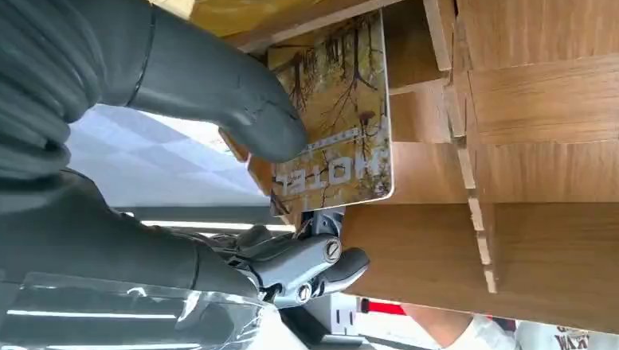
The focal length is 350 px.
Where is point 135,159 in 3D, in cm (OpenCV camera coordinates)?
(-144.8, -12.9, 285.6)

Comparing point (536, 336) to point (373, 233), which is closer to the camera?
point (373, 233)

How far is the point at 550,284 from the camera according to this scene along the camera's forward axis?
176 millimetres

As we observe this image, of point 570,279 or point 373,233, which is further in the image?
point 373,233

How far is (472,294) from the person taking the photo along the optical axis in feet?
0.64

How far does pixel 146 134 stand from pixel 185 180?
0.91 m

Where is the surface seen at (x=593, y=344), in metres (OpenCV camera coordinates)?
(0.531, 0.319, 0.643)

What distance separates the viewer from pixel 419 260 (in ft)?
0.73

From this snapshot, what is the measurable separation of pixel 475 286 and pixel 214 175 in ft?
9.82

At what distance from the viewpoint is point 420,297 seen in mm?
213

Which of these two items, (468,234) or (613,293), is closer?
(613,293)

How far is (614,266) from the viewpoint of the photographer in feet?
0.54

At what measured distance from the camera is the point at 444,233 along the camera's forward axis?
0.22 meters

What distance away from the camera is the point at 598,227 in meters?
0.17

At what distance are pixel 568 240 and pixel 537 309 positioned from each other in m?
0.04

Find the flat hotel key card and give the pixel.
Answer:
(337, 129)

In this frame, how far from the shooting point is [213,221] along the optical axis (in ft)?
13.91

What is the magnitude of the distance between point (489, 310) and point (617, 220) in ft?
0.25
